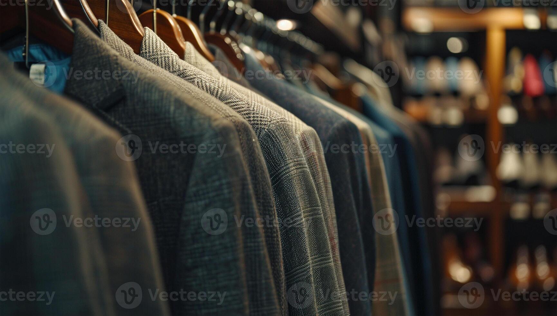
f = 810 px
Kindly provide the distance between the blurred shoe on shelf at pixel column 454, row 263 and the red item on shelf at pixel column 532, row 77.
Answer: 0.75 meters
How long is the red item on shelf at pixel column 532, row 77 at its longest point?
Answer: 0.16 meters
